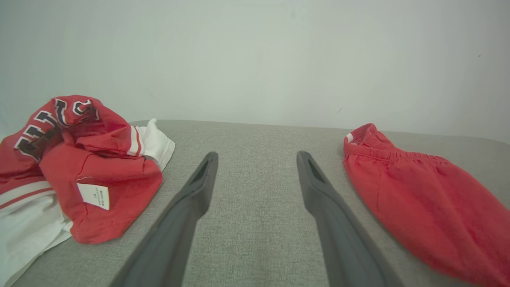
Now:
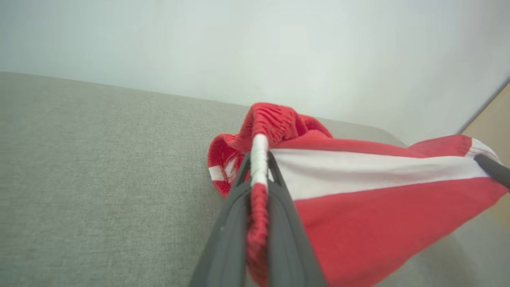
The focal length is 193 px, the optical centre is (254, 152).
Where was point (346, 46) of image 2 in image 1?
[435, 56]
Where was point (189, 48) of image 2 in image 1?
[280, 86]
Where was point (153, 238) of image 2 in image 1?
[292, 225]
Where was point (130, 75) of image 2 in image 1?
[236, 114]
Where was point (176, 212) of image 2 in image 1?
[304, 208]
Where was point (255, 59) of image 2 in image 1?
[338, 86]
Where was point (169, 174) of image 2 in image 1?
[292, 182]
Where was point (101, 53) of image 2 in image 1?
[217, 100]
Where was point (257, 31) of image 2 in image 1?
[338, 61]
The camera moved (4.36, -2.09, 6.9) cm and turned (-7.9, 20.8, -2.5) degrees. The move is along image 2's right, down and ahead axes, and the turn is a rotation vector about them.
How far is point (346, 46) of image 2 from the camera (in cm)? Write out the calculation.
Same point in image 1: (435, 56)
Lens distortion: too large to triangulate
Depth ≈ 57.4 cm
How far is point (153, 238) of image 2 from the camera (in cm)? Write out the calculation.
Same point in image 1: (292, 225)
Lens distortion: small
Corrected for the turn = (292, 225) rotated by (7.9, -20.8, 2.5) degrees = (218, 196)
Disparity in x = 218 - 153 = 65 px
Pixels from centre = 218 - 254 = -36 px
Depth = (focal length × move right - pixels from centre × move ahead) / disparity = (193 × 4.36 - (-36) × 6.9) / 65 = (841.48 - (-248.4)) / 65 = 1089.88 / 65 = 16.8 cm
